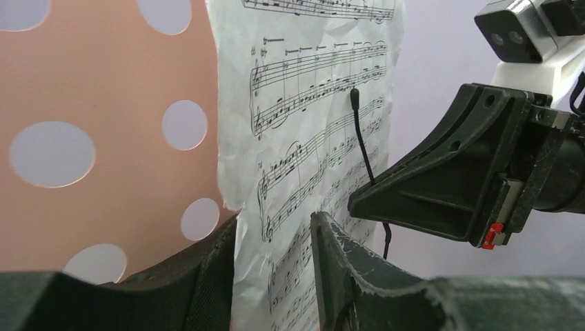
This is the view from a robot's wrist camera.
> What is the lateral distance, with direction, from the gripper tips to the sheet-music page in meters? Use a full sentence.
Relative to the jaws, the side-to-side position of the sheet-music page is 0.012 meters to the right.
> By how much should the gripper move forward to bring its tips level with the sheet-music page in meters? Use a full sentence.
The forward offset of the sheet-music page from the gripper's fingertips along the gripper's axis is 0.049 meters.
